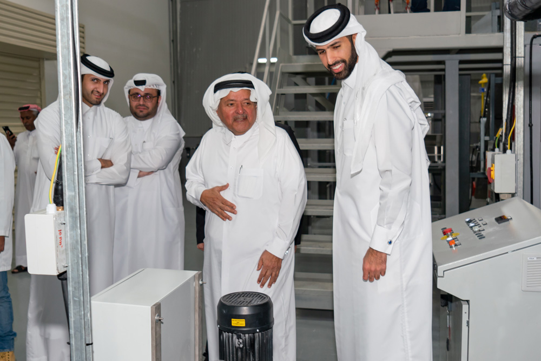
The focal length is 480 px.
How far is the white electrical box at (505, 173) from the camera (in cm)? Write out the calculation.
Opposite edges: (504, 153), (503, 193)
Real size ≈ 24.4 cm
Apparent size = √((504 - 503)² + (193 - 153)²) = 40 px
Depth = focal length · real size / apparent size = 480 · 24.4 / 40 = 292.8 cm
